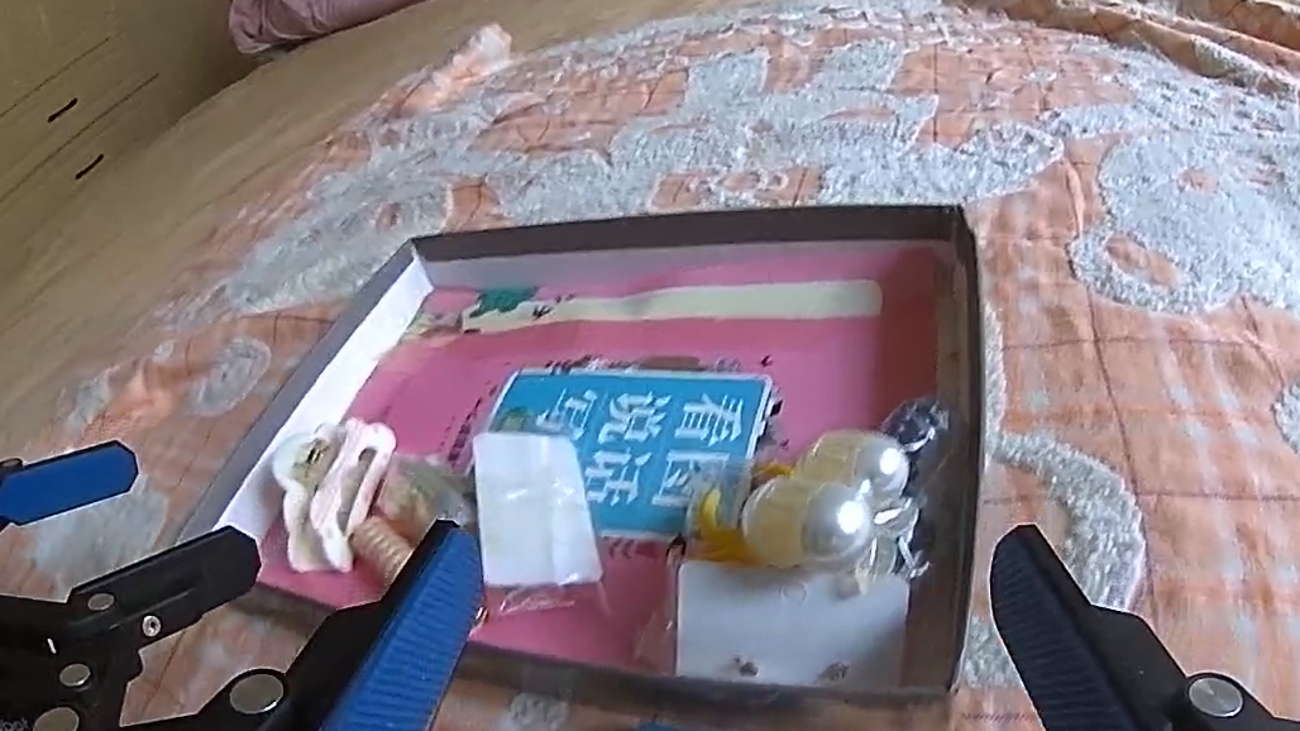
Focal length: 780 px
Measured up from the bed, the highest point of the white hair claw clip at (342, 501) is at 1.3 inches.
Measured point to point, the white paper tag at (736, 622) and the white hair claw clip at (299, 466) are 7.8 inches apart.
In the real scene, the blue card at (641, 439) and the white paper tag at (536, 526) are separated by 2.5 inches, point to point.
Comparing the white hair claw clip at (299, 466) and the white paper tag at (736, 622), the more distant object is the white hair claw clip.
